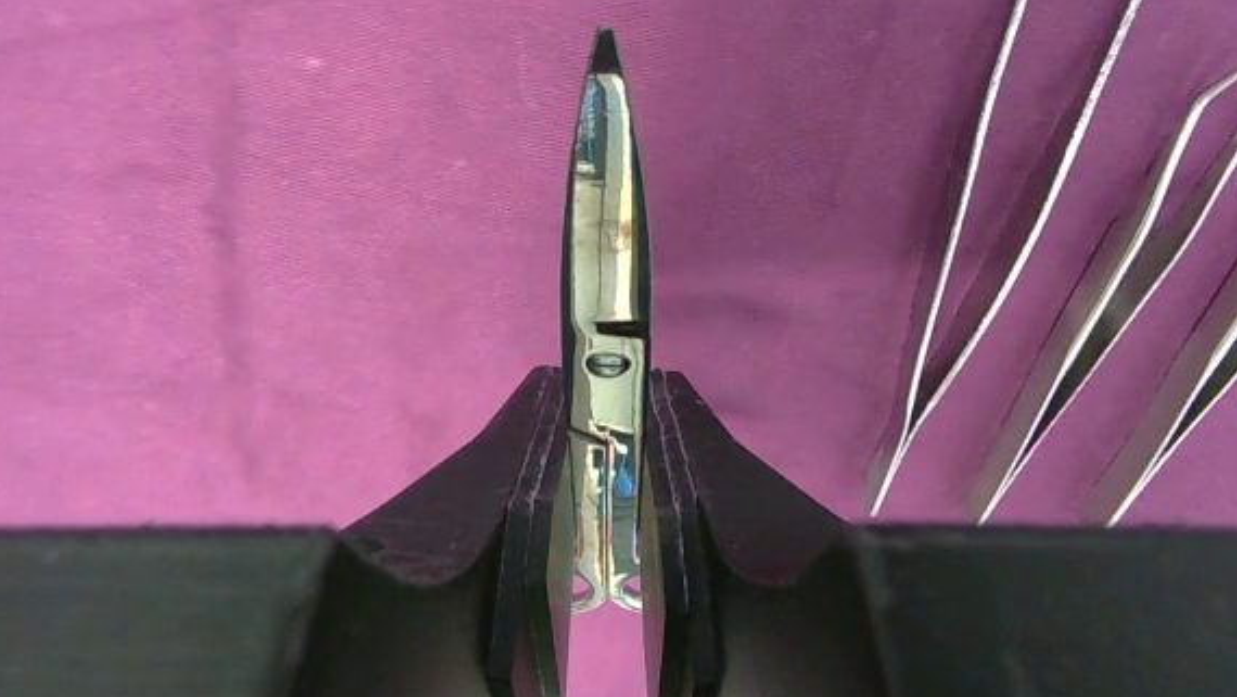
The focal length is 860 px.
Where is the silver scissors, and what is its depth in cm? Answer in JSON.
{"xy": [606, 283], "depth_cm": 12.5}
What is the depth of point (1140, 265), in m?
0.16
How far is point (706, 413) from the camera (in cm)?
11.5
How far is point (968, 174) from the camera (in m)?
0.15
